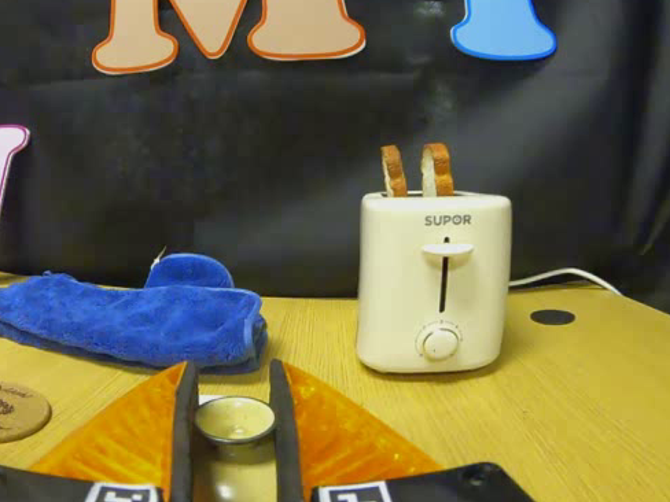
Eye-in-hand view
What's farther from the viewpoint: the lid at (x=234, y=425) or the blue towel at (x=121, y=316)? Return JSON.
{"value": "blue towel"}
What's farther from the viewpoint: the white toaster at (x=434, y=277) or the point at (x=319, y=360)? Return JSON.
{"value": "point at (x=319, y=360)"}
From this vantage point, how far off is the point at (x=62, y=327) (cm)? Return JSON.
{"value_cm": 36}
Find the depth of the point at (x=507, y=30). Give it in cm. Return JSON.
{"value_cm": 53}
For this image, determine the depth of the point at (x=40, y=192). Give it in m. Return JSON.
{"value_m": 0.58}
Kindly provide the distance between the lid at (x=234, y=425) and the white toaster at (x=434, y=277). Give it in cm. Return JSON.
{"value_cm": 26}
